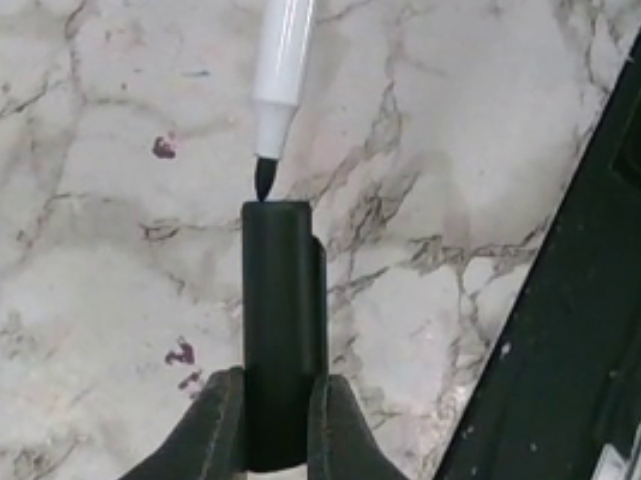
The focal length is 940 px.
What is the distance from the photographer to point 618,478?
32.5cm

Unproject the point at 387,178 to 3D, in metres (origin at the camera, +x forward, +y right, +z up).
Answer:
(0.360, 0.026, 0.023)

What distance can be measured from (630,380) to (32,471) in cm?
21.1

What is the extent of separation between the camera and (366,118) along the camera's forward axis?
0.370m

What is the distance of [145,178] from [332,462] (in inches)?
9.69

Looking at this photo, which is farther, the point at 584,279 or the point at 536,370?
the point at 584,279

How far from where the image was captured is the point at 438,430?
31.9cm

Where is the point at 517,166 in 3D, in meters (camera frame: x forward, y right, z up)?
(0.376, 0.078, 0.029)

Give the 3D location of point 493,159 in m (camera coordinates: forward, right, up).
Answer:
(0.375, 0.069, 0.032)

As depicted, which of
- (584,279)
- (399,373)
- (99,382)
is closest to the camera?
(99,382)

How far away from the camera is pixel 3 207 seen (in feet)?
1.053

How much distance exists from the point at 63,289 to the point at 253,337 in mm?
183

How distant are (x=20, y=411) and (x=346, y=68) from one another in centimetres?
18.2

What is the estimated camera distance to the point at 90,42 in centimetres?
35.8

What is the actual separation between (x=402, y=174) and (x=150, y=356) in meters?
0.121

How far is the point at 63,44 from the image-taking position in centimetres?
35.5

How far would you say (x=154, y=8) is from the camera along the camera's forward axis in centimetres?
37.2

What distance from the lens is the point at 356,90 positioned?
1.233 feet

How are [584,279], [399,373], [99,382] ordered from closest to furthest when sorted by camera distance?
[99,382] < [399,373] < [584,279]

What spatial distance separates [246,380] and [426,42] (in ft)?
0.913

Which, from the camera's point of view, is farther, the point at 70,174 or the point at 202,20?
the point at 202,20

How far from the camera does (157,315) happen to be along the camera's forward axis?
315mm

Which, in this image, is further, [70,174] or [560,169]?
[560,169]
